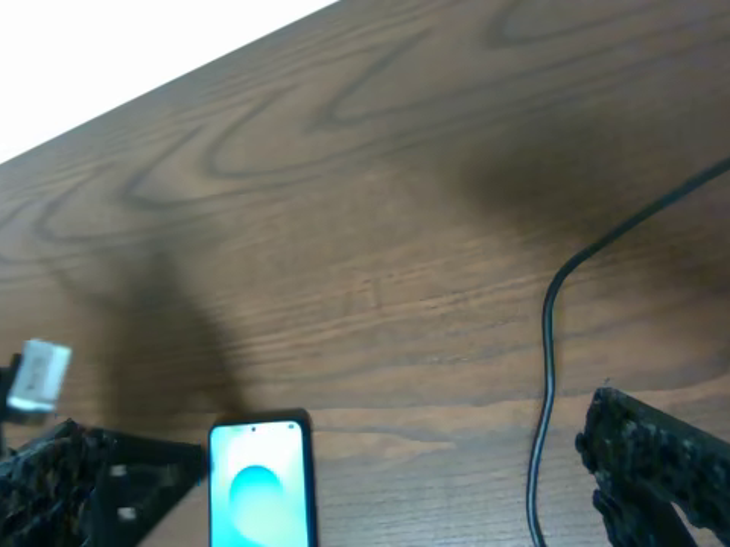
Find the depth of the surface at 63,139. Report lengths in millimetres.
480
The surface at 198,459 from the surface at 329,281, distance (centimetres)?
14.0
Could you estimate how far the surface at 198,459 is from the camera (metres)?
0.280
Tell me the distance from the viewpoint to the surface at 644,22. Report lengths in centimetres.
31.8
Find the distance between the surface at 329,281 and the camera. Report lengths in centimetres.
34.2
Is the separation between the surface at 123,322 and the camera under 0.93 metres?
Yes
